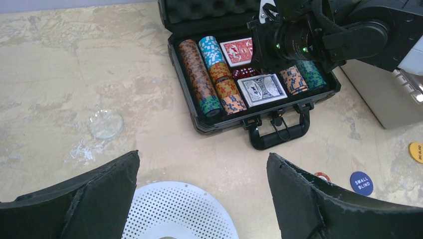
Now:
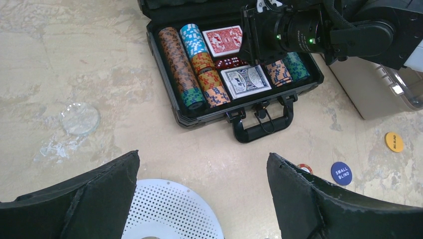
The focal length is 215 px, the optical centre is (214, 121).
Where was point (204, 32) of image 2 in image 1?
[222, 44]
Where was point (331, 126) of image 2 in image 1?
[349, 135]
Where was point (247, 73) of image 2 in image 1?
[263, 82]
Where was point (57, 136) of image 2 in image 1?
[85, 140]
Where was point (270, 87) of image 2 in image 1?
[285, 96]
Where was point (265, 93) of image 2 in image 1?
[281, 101]
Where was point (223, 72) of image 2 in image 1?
[239, 81]
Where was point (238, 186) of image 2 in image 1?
[254, 193]
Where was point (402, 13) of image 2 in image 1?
moved
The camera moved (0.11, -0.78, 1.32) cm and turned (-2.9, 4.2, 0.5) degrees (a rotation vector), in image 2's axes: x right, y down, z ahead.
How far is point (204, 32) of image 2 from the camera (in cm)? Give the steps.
Same point in image 1: (222, 44)
Lens distortion: small
With the camera's turn undone = (222, 44) rotated by (2.9, -4.2, -0.5) degrees = (205, 31)
Parallax in x = 205 - 204 = 1 px, too small to triangulate
Depth ≈ 45.0 cm
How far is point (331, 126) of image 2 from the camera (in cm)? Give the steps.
Same point in image 1: (349, 135)
Lens distortion: small
With the camera's turn undone = (349, 135) rotated by (2.9, -4.2, -0.5) degrees = (328, 123)
Parallax in x = 328 - 331 = -3 px, too small to triangulate
Depth ≈ 47.4 cm
